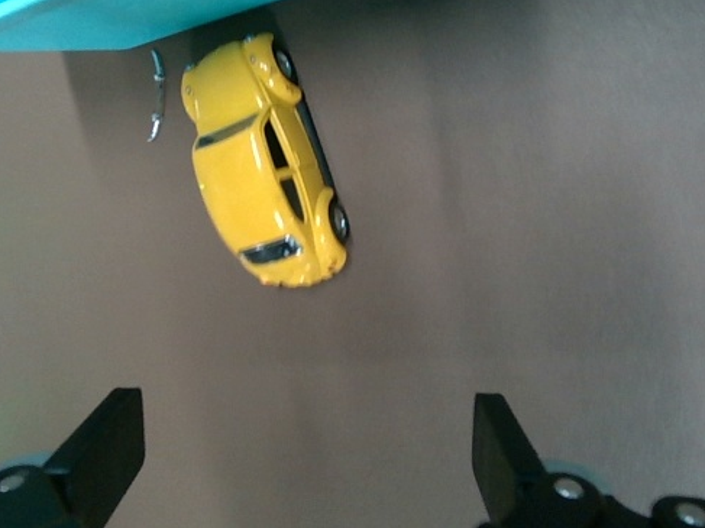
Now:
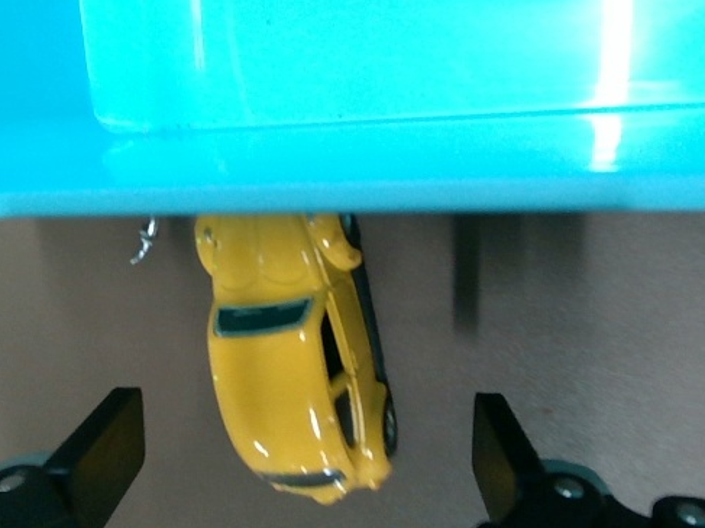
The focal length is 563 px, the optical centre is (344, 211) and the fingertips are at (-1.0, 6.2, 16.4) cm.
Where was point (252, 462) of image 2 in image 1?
[234, 237]
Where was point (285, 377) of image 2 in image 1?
[244, 166]
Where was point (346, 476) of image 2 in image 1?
[303, 246]
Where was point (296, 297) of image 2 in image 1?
[247, 114]
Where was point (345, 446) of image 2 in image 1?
[294, 215]
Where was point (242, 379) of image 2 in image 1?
[216, 174]
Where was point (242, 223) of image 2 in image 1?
[209, 72]
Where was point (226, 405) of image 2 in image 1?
[210, 198]
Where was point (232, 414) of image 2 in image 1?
[212, 204]
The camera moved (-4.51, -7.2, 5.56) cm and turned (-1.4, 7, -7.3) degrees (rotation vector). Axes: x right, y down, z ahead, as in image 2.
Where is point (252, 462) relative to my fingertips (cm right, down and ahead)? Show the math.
Same point in image 1: (234, 237)
Lens distortion: small
Corrected for the turn = (234, 237) rotated by (1.4, -7, 7.3) degrees = (159, 205)
Shift in y = 205 − 462 = -257 px
Pixels from centre = 205 − 211 = -6 px
Depth = (focal length × move down − pixels from centre × move ahead) ÷ shift = (563 × (-7.2) − (-6) × 5.56) ÷ (-257) = (-4053.6 − (-33.36)) ÷ (-257) = -4020.24 ÷ (-257) = 15.6 cm
Right of the camera = (x − centre x) × depth ÷ focal length = (252 − 344) × 15.6 ÷ 563 = -2.5 cm
Down from the camera = (y − centre y) × depth ÷ focal length = (462 − 211) × 15.6 ÷ 563 = 7.0 cm
From the fingertips = (right, down, depth) − fingertips = (-2.5, 7.0, 15.6) − (-1.0, 6.2, 16.4) = (-1.5, 0.8, -0.8) cm
Between the fingers? yes
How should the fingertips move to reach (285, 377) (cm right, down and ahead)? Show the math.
Same point in image 1: (244, 166)
Lens distortion: small
Corrected for the turn = (244, 166) rotated by (1.4, -7, 7.3) degrees = (179, 133)
Shift in y = 133 − 377 = -244 px
Pixels from centre = 133 − 211 = -78 px
Depth = (focal length × move down − pixels from centre × move ahead) ÷ shift = (563 × (-7.2) − (-78) × 5.56) ÷ (-244) = (-4053.6 − (-433.68)) ÷ (-244) = -3619.92 ÷ (-244) = 14.8 cm
Right of the camera = (x − centre x) × depth ÷ focal length = (285 − 344) × 14.8 ÷ 563 = -1.6 cm
Down from the camera = (y − centre y) × depth ÷ focal length = (377 − 211) × 14.8 ÷ 563 = 4.4 cm
From the fingertips = (right, down, depth) − fingertips = (-1.6, 4.4, 14.8) − (-1.0, 6.2, 16.4) = (-0.6, -1.8, -1.6) cm
Between the fingers? no
